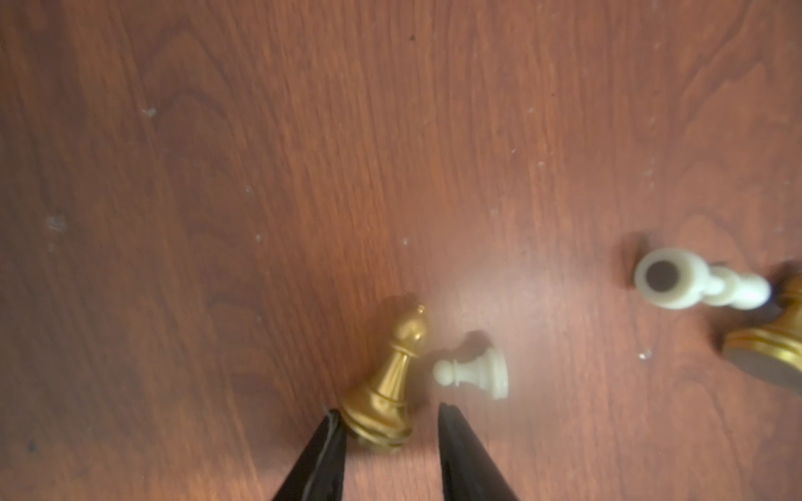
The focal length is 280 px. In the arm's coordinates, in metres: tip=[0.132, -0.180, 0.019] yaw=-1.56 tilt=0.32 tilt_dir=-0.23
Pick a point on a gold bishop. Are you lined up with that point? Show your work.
Gold bishop: pixel (391, 381)
Where the gripper would land: (396, 412)
Offset right in the image ≈ -0.001 m
Offset up in the image ≈ 0.009 m
Image right, in the arm's axes = (cos(yaw), sin(yaw)) = (cos(-1.56), sin(-1.56)) = (0.011, -1.000)
Image up, in the arm's axes = (-sin(yaw), cos(yaw)) = (1.000, 0.011)
Move = offset right × image right + offset up × image up = -0.001 × (0.011, -1.000) + 0.009 × (1.000, 0.011) = (0.009, 0.001) m
Target = tip + move = (0.132, -0.180) + (0.009, 0.001) = (0.141, -0.179) m
Length of the move = √(0.009² + 0.001²) = 0.009 m
Lined up (within 0.02 m)? 0.009 < 0.02, so yes
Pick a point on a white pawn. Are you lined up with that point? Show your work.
White pawn: pixel (475, 373)
Where the gripper would land: (396, 412)
Offset right in the image ≈ 0.030 m
Offset up in the image ≈ 0.008 m
Image right, in the arm's axes = (cos(yaw), sin(yaw)) = (cos(-1.56), sin(-1.56)) = (0.011, -1.000)
Image up, in the arm's axes = (-sin(yaw), cos(yaw)) = (1.000, 0.011)
Move = offset right × image right + offset up × image up = 0.030 × (0.011, -1.000) + 0.008 × (1.000, 0.011) = (0.008, -0.030) m
Target = tip + move = (0.132, -0.180) + (0.008, -0.030) = (0.140, -0.210) m
Length of the move = √(0.008² + (-0.030)²) = 0.031 m
Lined up (within 0.02 m)? 0.031 ≥ 0.02, so no
